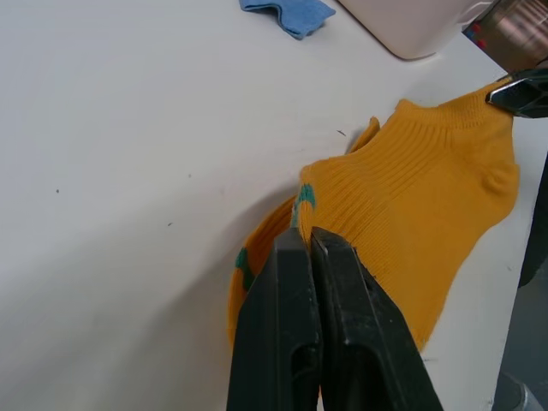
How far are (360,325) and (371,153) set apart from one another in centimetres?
15.0

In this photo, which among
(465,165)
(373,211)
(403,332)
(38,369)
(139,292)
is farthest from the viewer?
(465,165)

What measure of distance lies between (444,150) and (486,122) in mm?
32

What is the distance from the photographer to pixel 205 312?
13.0 cm

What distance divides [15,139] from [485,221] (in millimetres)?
249

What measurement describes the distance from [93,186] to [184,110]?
0.225 ft

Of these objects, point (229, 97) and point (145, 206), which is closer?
point (145, 206)

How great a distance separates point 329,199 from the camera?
5.77 inches

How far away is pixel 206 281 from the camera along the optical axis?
0.137m

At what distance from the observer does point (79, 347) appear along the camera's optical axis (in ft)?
0.353

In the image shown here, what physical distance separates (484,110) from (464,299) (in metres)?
0.116

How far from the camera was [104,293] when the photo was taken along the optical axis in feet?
0.390

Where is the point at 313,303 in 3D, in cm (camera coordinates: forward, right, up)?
(6.3, 0.8, -1.9)

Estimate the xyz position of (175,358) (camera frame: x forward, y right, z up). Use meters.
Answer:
(0.117, -0.033, -0.054)

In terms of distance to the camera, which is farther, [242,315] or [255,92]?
[255,92]

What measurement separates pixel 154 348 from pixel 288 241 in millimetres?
70

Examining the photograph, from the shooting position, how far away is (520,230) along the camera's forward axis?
0.281 m

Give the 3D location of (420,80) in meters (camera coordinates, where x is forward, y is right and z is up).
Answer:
(0.373, 0.169, 0.138)

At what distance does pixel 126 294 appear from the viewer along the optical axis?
12.2 cm

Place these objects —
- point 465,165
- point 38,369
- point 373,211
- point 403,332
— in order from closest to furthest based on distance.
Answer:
point 403,332, point 38,369, point 373,211, point 465,165

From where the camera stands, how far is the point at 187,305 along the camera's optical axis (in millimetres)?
128

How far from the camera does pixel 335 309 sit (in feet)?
0.205
